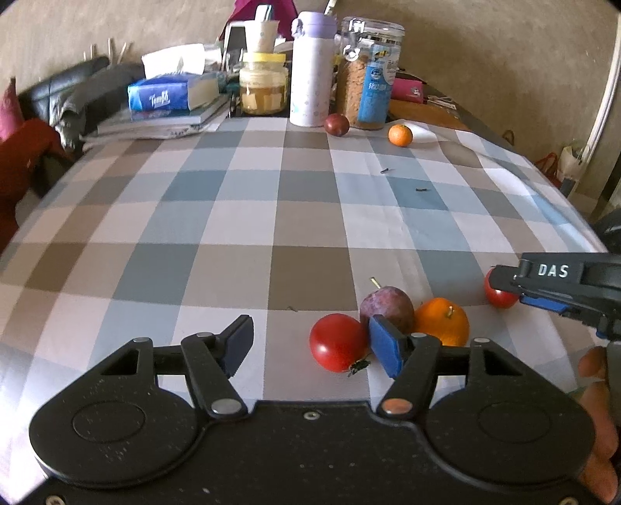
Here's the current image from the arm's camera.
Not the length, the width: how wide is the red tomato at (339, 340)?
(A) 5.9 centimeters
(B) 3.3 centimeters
(B)
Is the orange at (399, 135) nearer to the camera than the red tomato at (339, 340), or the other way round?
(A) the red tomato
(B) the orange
(A)
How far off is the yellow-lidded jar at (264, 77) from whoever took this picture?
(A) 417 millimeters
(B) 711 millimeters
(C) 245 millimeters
(A)
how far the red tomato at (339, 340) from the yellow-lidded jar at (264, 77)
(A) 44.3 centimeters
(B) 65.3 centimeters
(A)
